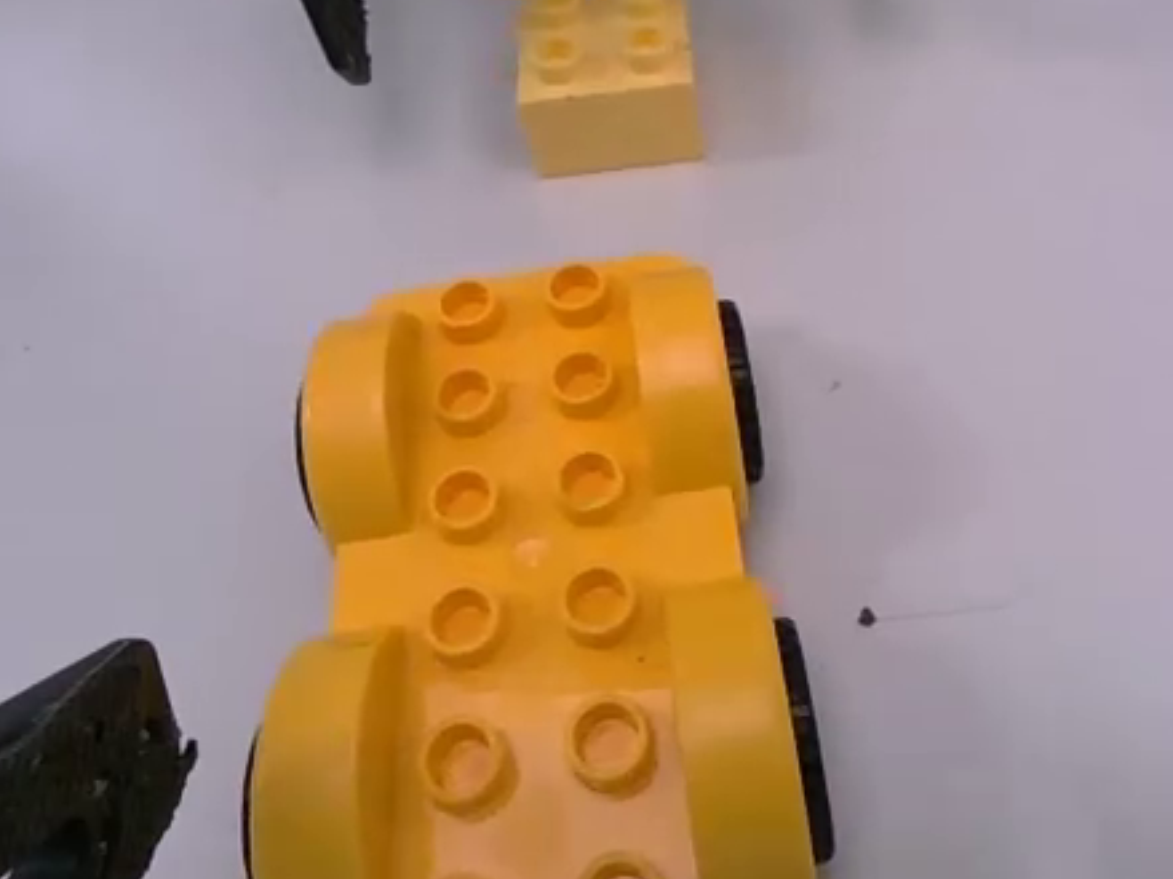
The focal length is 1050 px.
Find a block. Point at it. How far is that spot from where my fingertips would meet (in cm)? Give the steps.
Where the fingertips would meet: at (681, 695), depth: about 9.5 cm
Block: at (607, 52), depth: about 19.2 cm
Ahead = object depth - fingertip depth = 19.2 - 9.5 = 9.7 cm
Right of the fingertips: about -1.3 cm
Down from the fingertips: about -8.2 cm
Straight-line distance = sqrt(ahead^2 + right^2 + down^2) = sqrt(9.7^2 + (-1.3)^2 + (-8.2)^2) = 12.8 cm
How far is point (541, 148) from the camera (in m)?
0.195
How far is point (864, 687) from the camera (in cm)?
13.6
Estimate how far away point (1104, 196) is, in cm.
18.4
